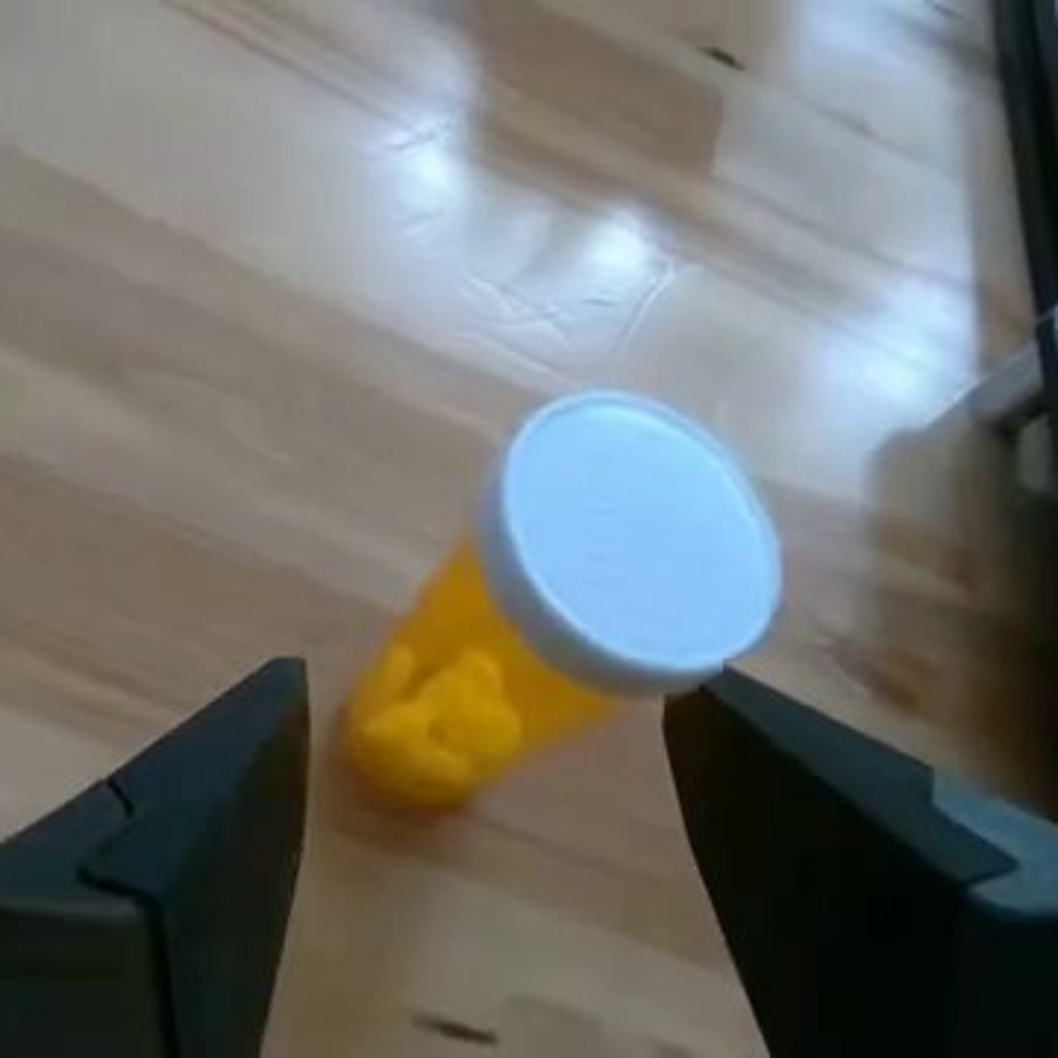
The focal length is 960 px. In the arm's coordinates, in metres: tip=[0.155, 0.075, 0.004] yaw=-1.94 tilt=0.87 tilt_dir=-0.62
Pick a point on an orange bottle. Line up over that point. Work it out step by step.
Orange bottle: pixel (586, 615)
Spot straight below the gripper: (503, 692)
Offset right in the picture: about -0.007 m, after correcting for the viewing angle (in raw pixels, the point is right of the landing spot)
Offset up in the picture: about -0.005 m, after correcting for the viewing angle (in raw pixels, the point is above the landing spot)
Picture right, in the arm's axes = (cos(yaw), sin(yaw)) = (cos(-1.94), sin(-1.94)) = (-0.361, -0.933)
Picture up, in the arm's axes = (-sin(yaw), cos(yaw)) = (0.933, -0.361)
Move = offset right * picture right + offset up * picture up = -0.007 * (-0.361, -0.933) + (-0.005) * (0.933, -0.361) = (-0.002, 0.008) m
Target = tip + move = (0.155, 0.075) + (-0.002, 0.008) = (0.153, 0.083) m
Length of the move = sqrt((-0.002)^2 + 0.008^2) = 0.008 m
Lined up before the move (within 0.02 m)? 0.008 < 0.02, so yes
